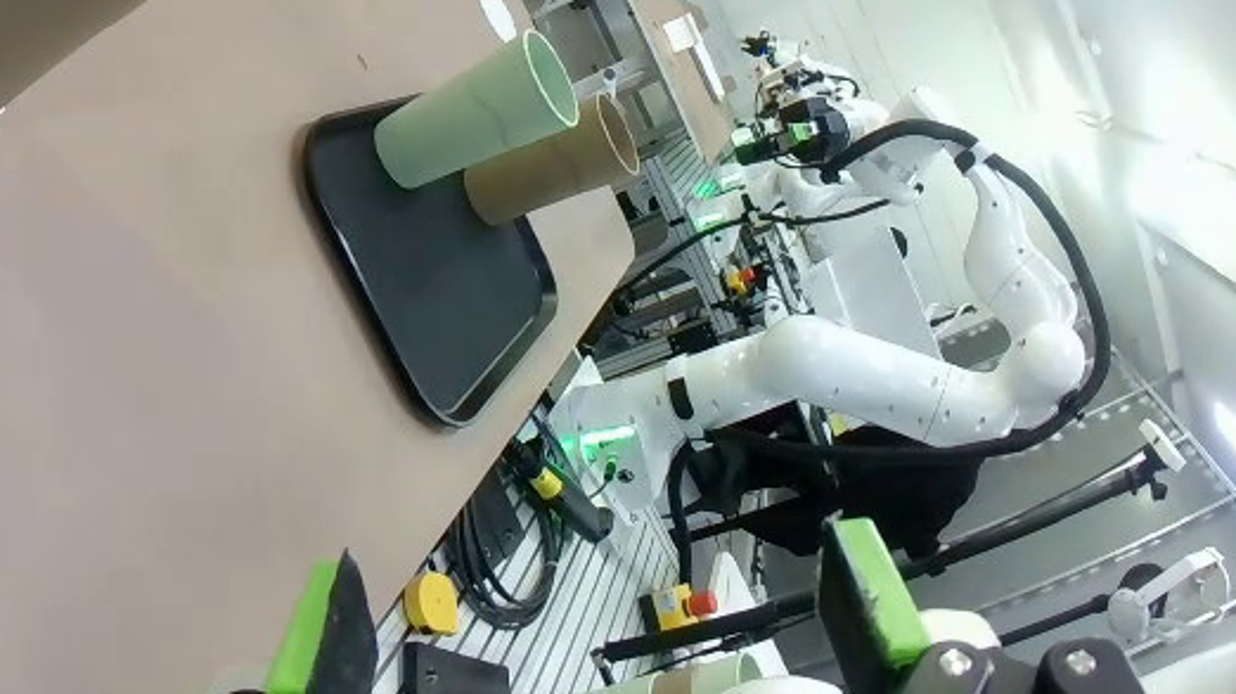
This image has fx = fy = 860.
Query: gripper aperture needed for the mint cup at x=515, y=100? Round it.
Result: 3 inches
